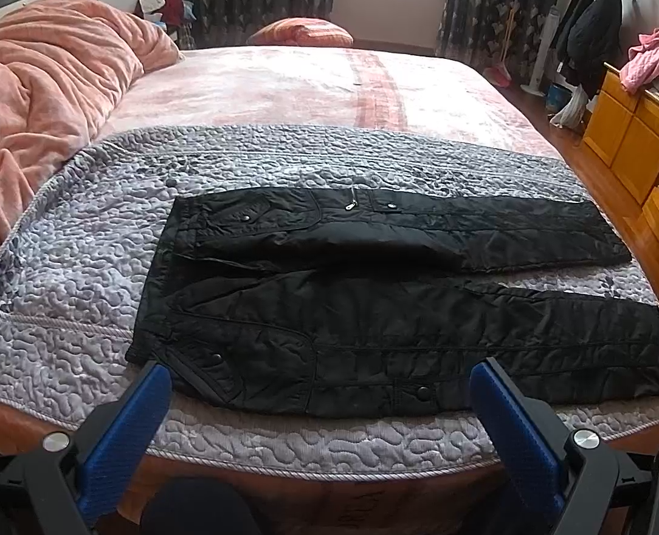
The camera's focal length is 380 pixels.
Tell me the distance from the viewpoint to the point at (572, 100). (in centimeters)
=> Approx. 223.6 cm
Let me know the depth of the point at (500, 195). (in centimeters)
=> Approx. 73.5 cm
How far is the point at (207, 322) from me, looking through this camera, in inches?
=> Approx. 19.2 in
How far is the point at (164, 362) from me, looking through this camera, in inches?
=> Approx. 17.3 in
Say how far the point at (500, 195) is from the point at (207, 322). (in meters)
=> Approx. 0.632 m
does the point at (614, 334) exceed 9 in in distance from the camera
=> Yes
